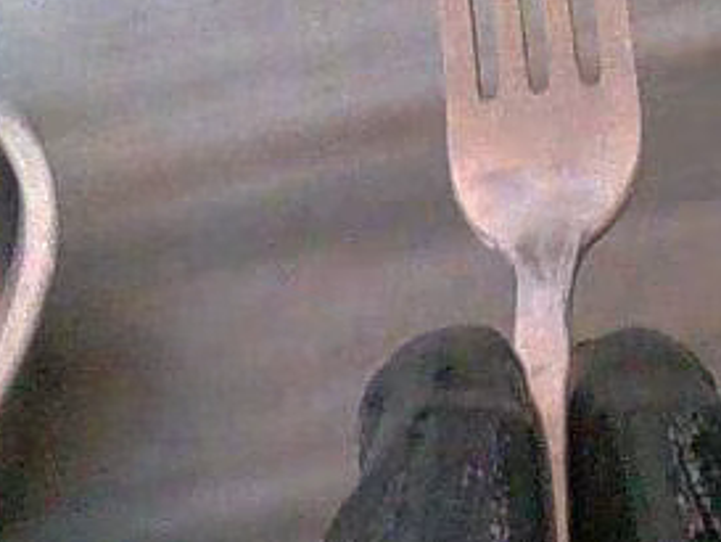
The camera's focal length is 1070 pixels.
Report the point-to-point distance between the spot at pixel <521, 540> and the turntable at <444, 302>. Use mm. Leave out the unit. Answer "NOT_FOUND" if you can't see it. NOT_FOUND
Does the photo show a fork? True or false? true
whats closer to the camera the spot at pixel <561, 46> or the spot at pixel <194, 379> spot at pixel <561, 46>
